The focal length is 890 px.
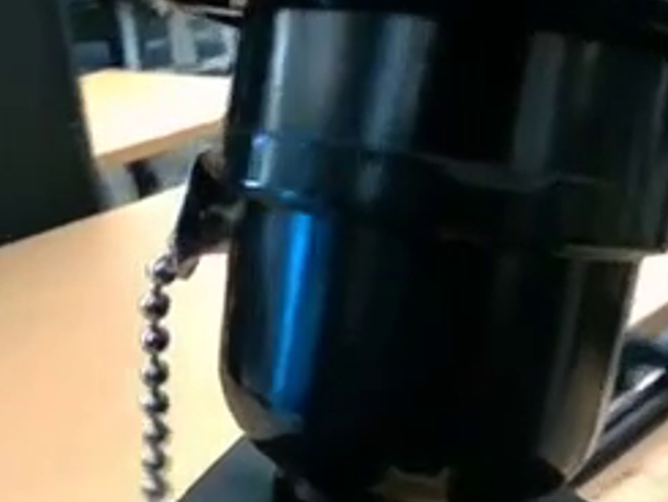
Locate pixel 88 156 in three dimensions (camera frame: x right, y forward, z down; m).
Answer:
(-0.342, 1.216, -0.130)

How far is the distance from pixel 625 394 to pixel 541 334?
59.9 centimetres

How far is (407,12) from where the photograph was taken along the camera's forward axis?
71 millimetres

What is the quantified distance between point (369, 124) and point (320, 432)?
2.6 cm

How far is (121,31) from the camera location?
2.812m

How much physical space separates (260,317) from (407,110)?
0.023 meters

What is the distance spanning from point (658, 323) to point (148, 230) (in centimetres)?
63.1

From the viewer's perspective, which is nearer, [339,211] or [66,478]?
[339,211]

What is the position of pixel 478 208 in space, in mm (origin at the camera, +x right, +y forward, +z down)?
(11, 71, -3)

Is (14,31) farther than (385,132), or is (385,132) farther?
(14,31)

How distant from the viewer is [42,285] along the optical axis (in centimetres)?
98.8

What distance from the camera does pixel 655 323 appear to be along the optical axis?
0.757 meters

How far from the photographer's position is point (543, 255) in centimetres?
7.4

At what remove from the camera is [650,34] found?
0.239ft

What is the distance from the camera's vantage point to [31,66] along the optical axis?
113.4 centimetres

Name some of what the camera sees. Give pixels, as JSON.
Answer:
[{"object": "bead chain", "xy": [159, 380]}]

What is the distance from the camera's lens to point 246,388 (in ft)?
0.263

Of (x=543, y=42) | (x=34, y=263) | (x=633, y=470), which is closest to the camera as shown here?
(x=543, y=42)
